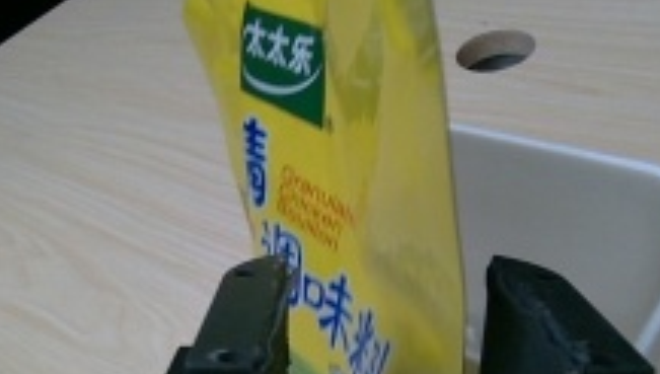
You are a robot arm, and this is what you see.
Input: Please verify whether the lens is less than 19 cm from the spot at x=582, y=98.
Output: no
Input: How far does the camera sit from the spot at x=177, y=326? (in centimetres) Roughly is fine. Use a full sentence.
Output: Relative to the camera, the spot at x=177, y=326 sits at a depth of 33 cm.
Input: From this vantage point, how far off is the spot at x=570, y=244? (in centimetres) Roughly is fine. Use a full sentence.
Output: The spot at x=570, y=244 appears at a camera distance of 22 cm.
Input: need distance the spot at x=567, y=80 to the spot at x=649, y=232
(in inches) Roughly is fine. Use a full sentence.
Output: The segment joining the spot at x=567, y=80 and the spot at x=649, y=232 has a length of 8 in.
